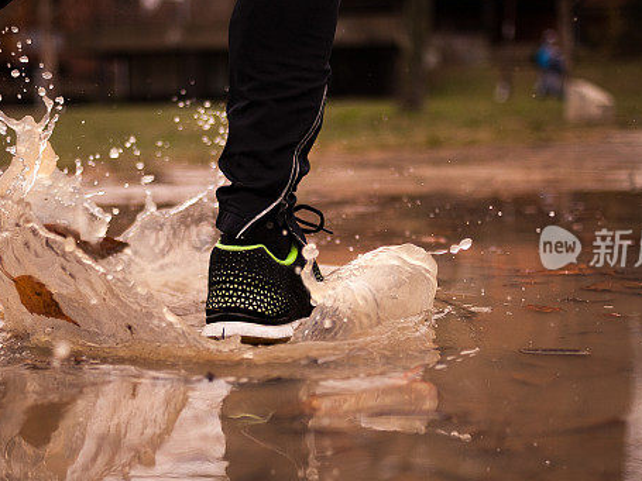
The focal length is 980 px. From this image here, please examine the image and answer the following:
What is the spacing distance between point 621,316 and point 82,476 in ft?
4.09

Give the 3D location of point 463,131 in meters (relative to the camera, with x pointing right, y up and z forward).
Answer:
(1.48, 1.13, 10.33)

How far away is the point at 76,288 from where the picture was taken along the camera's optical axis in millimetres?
1812

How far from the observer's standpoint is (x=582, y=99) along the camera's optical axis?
12.3 m

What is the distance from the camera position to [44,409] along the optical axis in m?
1.42

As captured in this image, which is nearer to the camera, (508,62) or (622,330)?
(622,330)

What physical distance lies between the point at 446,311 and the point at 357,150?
5902 millimetres

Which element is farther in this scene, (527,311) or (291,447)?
(527,311)

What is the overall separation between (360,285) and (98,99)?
28.6m

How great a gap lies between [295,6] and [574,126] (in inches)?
374

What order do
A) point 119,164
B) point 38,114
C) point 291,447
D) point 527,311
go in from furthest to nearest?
1. point 38,114
2. point 119,164
3. point 527,311
4. point 291,447

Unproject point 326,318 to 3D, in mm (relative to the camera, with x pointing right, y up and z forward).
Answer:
(10, -146, 1854)

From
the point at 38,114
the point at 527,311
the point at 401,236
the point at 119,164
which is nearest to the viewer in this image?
the point at 527,311

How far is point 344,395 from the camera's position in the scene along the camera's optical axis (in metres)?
1.48

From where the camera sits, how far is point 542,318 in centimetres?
203

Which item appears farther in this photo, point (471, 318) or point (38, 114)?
point (38, 114)

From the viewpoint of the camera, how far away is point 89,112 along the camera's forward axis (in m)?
21.2

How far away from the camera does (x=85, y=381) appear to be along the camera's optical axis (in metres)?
1.58

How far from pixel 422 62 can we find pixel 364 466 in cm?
1435

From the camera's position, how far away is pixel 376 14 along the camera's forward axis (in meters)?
37.9

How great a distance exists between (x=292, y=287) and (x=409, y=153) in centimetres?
575

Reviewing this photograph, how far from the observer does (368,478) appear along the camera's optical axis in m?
1.15

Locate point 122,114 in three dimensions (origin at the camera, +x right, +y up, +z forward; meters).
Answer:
(-3.64, 2.30, 17.94)
